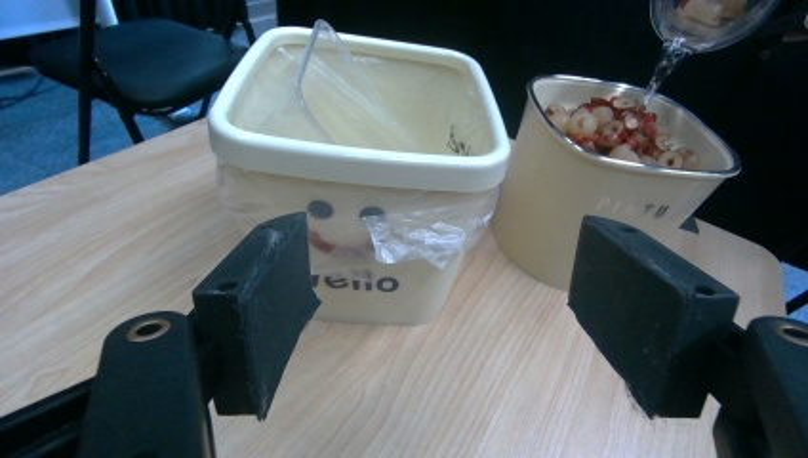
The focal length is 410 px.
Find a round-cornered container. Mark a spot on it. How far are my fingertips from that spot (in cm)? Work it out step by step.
Where the fingertips would meet: pixel (441, 253), depth: about 11.2 cm
Round-cornered container: pixel (404, 189), depth: about 20.9 cm
Ahead = object depth - fingertip depth = 20.9 - 11.2 = 9.7 cm
Right of the fingertips: about -0.9 cm
Down from the fingertips: about -2.6 cm
Total distance = sqrt(ahead^2 + right^2 + down^2) = sqrt(9.7^2 + (-0.9)^2 + (-2.6)^2) = 10.1 cm
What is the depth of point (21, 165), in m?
1.232
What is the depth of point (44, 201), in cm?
34.3
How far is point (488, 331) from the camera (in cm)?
30.7
